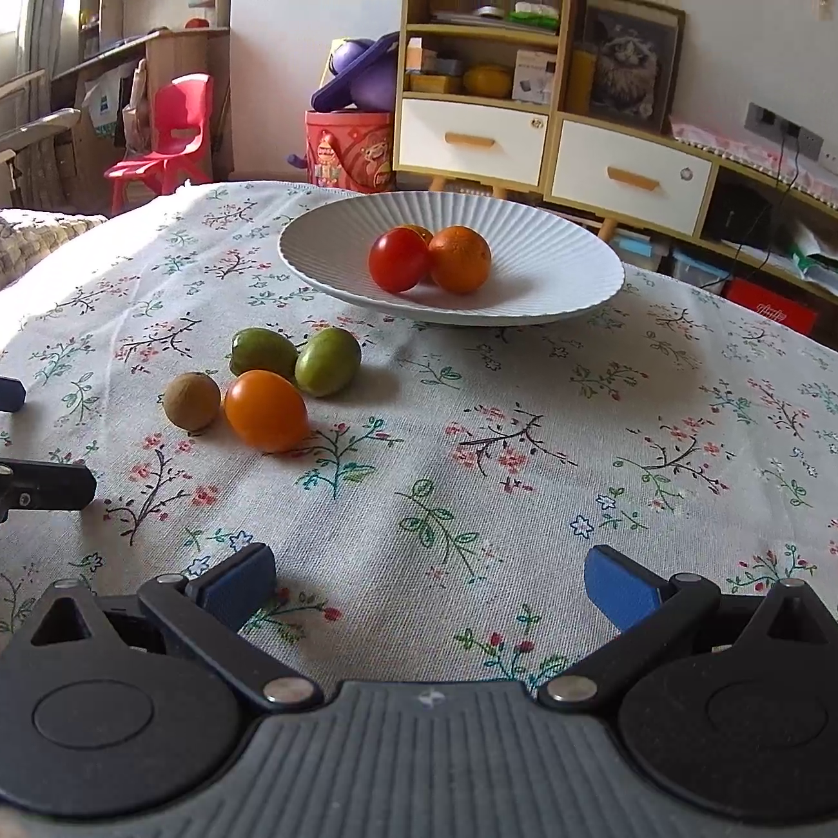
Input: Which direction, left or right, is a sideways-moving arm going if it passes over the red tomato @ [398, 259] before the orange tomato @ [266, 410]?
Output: Left
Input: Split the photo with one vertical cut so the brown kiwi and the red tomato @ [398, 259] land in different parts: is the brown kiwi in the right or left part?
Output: Left
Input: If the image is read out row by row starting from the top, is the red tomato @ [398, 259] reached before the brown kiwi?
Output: Yes
